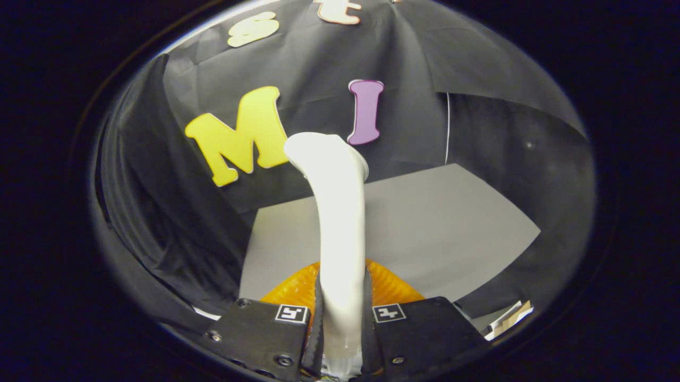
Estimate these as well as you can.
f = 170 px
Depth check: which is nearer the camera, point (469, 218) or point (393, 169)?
Point (469, 218).

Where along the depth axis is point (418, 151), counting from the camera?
71.0 cm.

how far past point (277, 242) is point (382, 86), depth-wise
24.6 cm.

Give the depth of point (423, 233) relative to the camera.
24.0 cm.

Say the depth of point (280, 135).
48.7 cm.

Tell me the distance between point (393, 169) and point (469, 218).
54.0 cm.

